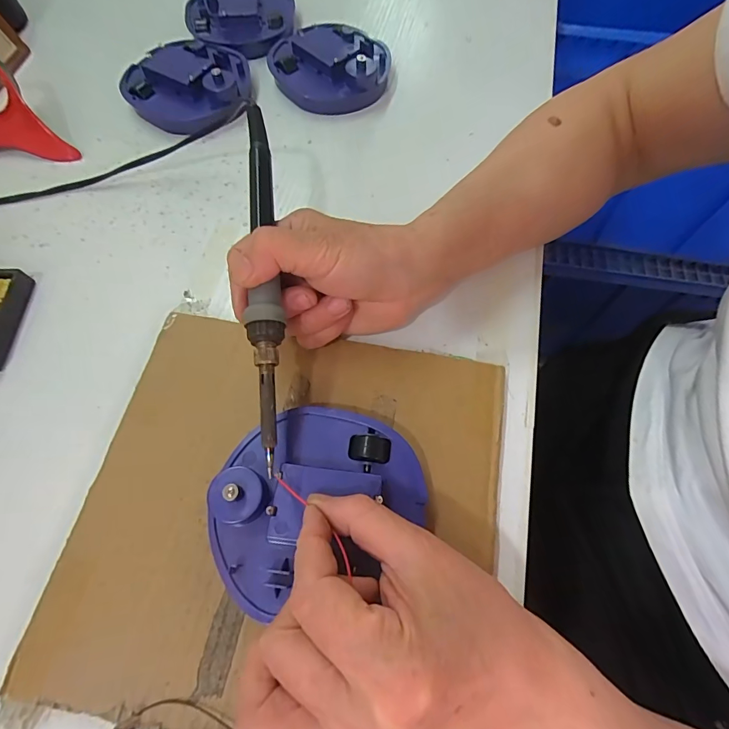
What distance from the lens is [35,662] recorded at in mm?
204

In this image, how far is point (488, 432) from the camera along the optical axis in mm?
247

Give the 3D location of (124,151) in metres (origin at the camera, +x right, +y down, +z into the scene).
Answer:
(-0.204, -0.181, 0.356)

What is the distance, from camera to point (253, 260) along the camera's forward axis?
211 mm

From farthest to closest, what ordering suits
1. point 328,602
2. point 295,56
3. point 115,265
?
1. point 295,56
2. point 115,265
3. point 328,602

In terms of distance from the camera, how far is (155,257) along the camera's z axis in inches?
12.25

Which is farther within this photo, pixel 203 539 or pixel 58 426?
pixel 58 426

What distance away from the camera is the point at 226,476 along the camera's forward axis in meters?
0.214

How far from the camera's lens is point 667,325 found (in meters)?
0.364

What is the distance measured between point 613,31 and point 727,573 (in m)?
0.566

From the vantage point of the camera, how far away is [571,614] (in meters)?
0.331

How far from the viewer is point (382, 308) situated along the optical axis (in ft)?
0.820

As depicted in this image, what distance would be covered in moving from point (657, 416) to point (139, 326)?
38.0 cm

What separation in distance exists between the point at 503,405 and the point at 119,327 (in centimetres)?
26.1

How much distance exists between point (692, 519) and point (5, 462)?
42.9 centimetres

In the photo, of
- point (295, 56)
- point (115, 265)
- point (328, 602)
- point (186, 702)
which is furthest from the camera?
point (295, 56)

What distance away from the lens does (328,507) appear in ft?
0.619

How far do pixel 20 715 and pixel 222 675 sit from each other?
0.096 metres

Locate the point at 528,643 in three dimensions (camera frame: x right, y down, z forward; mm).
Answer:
(66, 112, 166)

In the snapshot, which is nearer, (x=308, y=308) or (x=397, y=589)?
(x=397, y=589)

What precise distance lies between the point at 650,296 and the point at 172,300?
34.24 inches

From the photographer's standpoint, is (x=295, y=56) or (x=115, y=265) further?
(x=295, y=56)

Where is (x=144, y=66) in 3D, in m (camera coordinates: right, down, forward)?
(-0.191, -0.259, 0.364)
